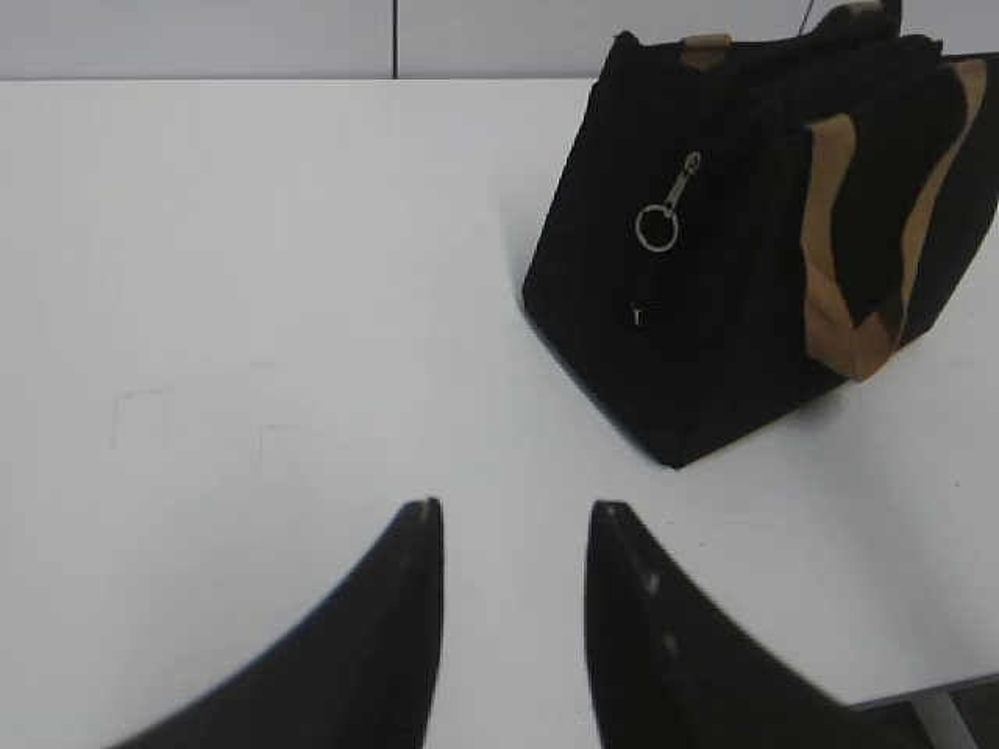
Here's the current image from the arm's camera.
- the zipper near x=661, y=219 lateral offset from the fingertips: Right 6.9 cm
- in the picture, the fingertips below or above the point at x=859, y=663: Above
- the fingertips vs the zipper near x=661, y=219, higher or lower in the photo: Lower
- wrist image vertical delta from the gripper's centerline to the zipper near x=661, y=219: Up 0.6 cm
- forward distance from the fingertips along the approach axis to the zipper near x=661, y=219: 25.2 cm
